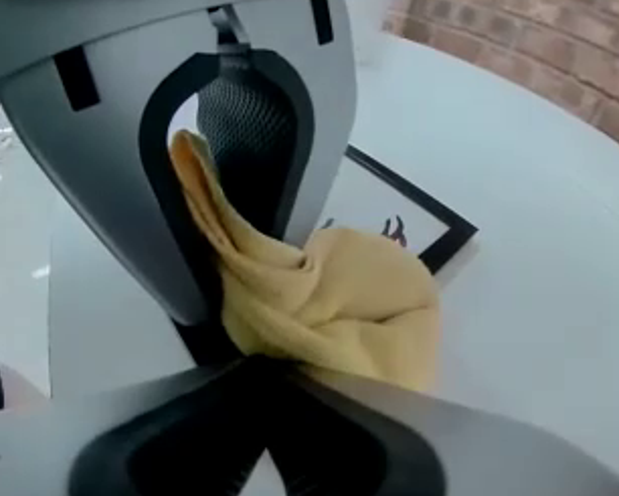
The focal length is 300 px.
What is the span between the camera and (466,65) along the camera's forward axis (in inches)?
17.67

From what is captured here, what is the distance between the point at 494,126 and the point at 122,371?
1.875ft

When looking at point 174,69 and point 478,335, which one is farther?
point 478,335

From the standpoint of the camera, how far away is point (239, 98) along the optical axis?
10.6 centimetres

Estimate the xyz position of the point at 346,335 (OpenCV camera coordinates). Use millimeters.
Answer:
(14, 31, 110)

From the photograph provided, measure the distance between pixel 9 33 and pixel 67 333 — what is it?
4.79 inches

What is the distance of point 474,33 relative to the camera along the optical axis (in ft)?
1.557

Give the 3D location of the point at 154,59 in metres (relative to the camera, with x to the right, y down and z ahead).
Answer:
(-0.040, -0.049, 0.064)

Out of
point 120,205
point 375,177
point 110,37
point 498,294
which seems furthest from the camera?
point 375,177

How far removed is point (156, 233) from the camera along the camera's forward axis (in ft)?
0.305

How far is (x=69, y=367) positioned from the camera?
103 millimetres

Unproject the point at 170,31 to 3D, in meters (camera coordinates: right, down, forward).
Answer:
(-0.035, -0.056, 0.062)

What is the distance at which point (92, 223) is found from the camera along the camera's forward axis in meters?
0.079

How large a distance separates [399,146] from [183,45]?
0.282 m

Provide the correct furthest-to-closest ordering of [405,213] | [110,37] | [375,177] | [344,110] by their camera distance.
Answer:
[375,177] > [405,213] > [344,110] > [110,37]

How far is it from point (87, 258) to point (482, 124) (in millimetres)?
549

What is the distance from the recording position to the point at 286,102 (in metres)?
0.097

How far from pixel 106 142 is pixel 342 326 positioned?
9.8cm

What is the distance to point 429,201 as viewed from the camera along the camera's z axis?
9.12 inches

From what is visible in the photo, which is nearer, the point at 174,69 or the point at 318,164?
the point at 174,69

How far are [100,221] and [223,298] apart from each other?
56 mm

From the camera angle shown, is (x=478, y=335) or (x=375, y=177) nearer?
(x=478, y=335)

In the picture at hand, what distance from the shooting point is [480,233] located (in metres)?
0.226
